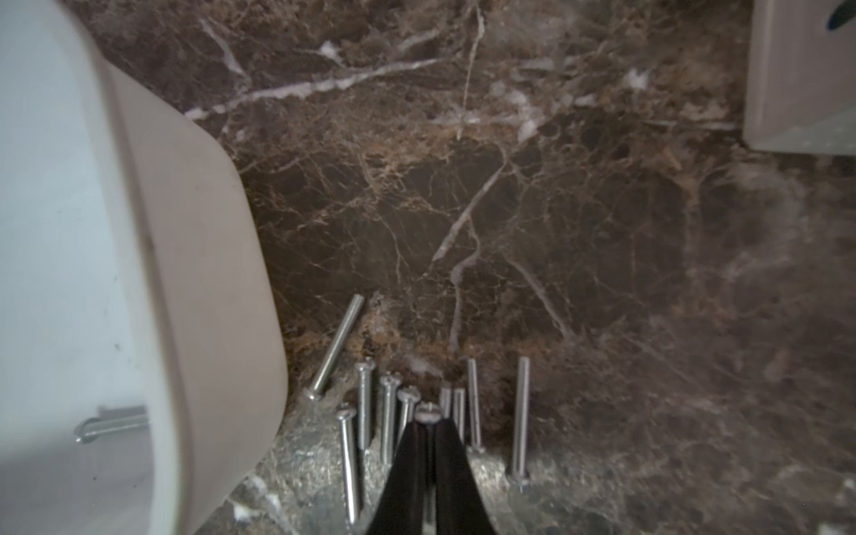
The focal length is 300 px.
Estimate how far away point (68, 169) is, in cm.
14.3
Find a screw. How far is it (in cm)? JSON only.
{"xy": [313, 391], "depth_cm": 12.1}
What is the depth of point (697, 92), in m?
0.113
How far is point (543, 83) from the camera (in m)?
0.119
